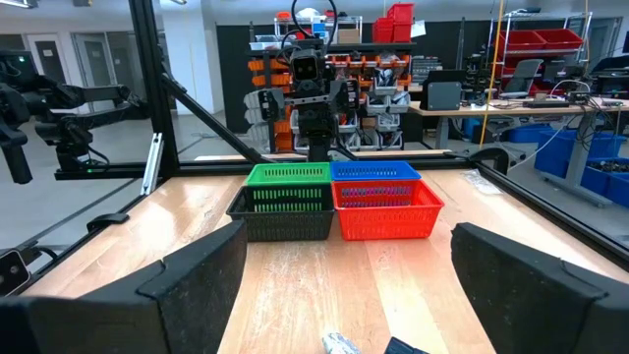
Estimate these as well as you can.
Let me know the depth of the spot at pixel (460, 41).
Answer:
Approximately 397.7 centimetres.
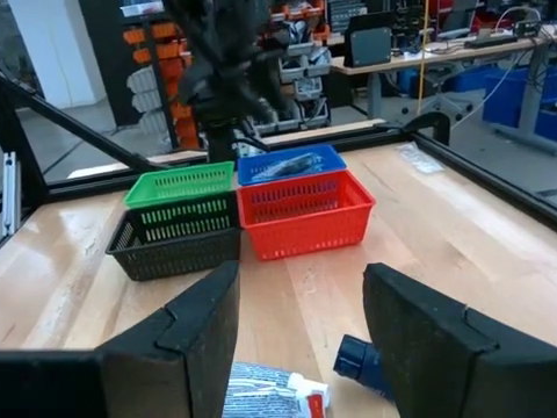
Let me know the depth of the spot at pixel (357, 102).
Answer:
Approximately 361.9 centimetres.
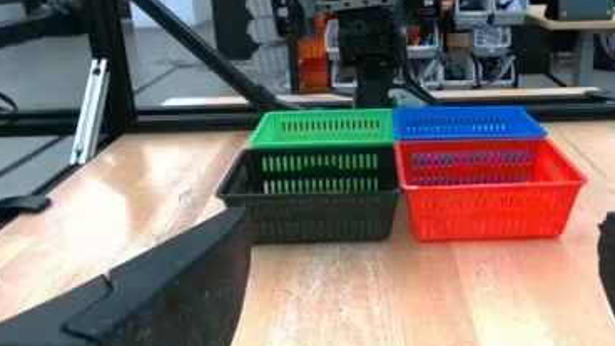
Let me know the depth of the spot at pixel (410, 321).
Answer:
Approximately 36.5 centimetres.
